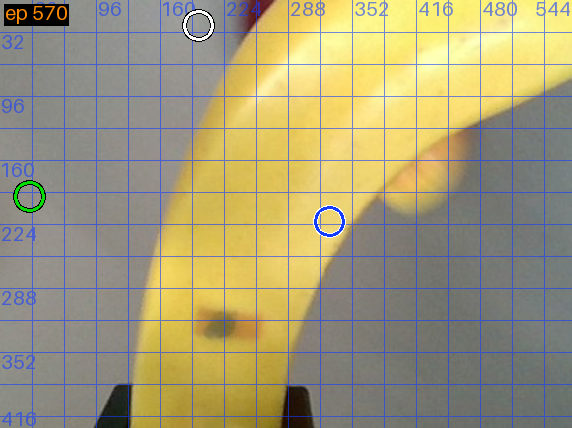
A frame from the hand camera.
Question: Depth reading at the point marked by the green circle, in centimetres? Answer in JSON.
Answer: {"estimate_cm": 33.7}

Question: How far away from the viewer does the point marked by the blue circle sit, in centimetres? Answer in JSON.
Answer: {"estimate_cm": 11.2}

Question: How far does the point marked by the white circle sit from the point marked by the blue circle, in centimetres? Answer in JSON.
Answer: {"estimate_cm": 21.7}

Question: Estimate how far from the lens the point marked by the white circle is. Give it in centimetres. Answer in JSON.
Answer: {"estimate_cm": 30.3}

